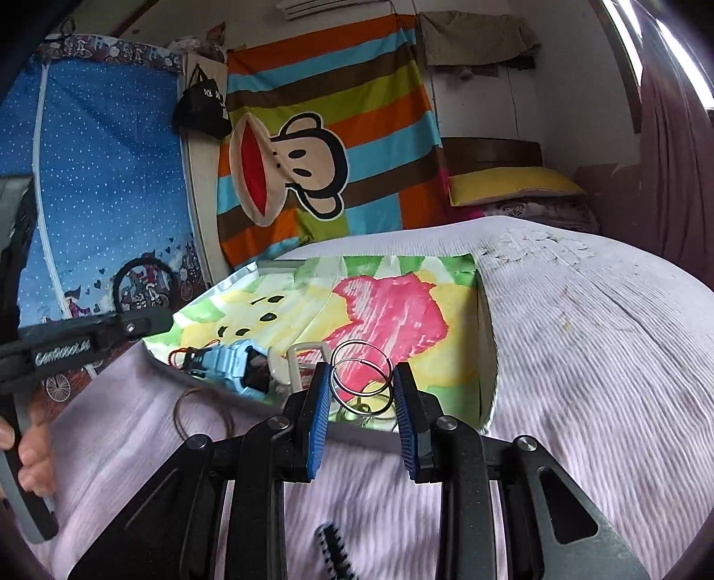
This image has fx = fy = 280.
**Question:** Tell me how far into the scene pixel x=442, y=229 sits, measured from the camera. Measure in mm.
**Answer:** Around 489 mm.

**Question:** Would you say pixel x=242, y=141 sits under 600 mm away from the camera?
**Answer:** nope

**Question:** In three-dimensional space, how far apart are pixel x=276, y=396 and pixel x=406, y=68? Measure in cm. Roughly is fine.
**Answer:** About 177 cm apart.

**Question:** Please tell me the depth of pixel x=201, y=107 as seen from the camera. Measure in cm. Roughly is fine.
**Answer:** Around 86 cm.

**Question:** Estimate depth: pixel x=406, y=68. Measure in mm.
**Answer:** I'd say 1161 mm.

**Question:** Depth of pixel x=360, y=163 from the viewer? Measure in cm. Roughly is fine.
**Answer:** I'd say 138 cm.

